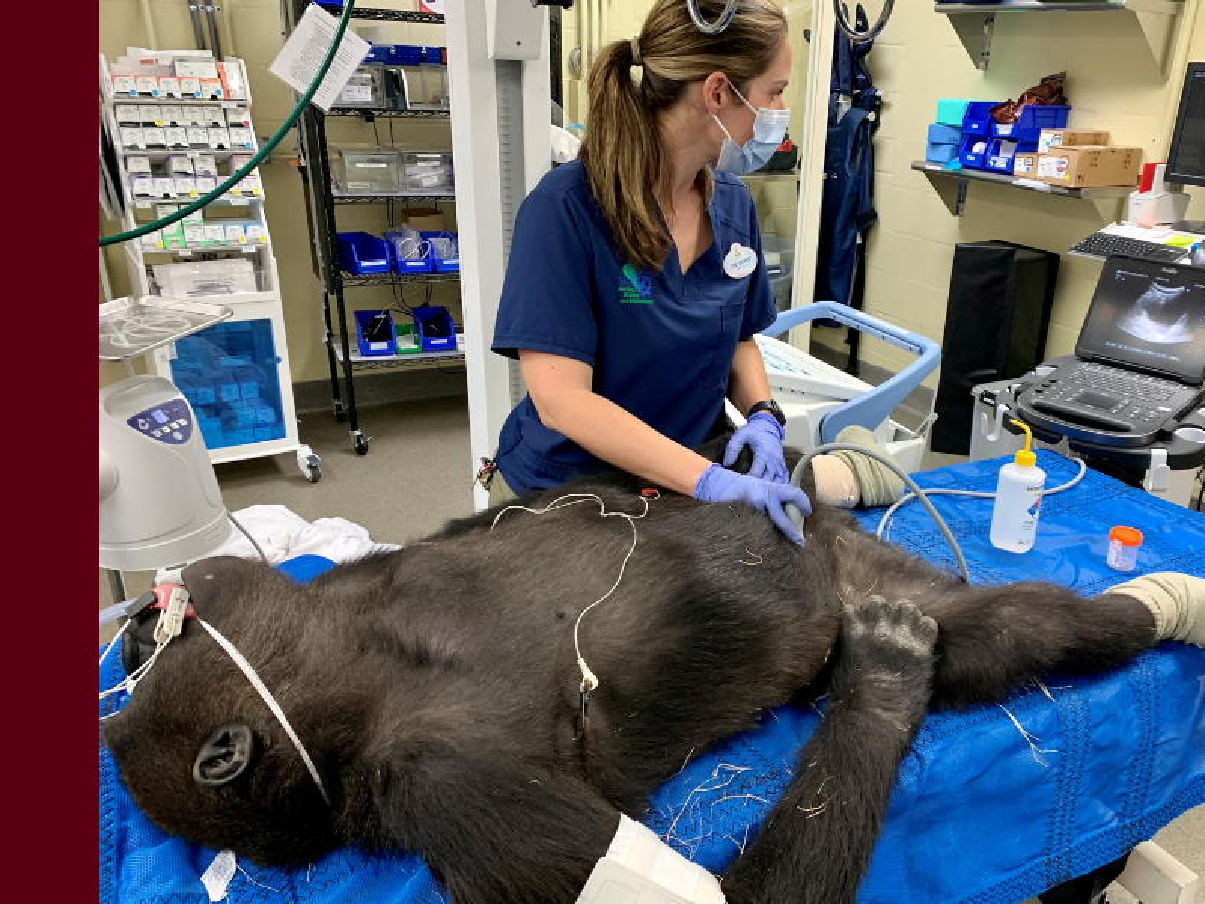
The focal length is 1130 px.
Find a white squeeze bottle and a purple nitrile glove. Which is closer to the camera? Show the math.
White squeeze bottle: pixel (1017, 499), depth ~ 172.4 cm
Purple nitrile glove: pixel (753, 496), depth ~ 154.2 cm
Depths: 154.2 < 172.4
Closer to the camera: purple nitrile glove
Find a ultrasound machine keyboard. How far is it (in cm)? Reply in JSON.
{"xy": [1116, 392], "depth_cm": 234.7}
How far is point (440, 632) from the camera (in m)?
1.288
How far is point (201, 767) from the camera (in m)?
1.118
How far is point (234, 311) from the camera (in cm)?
315.5
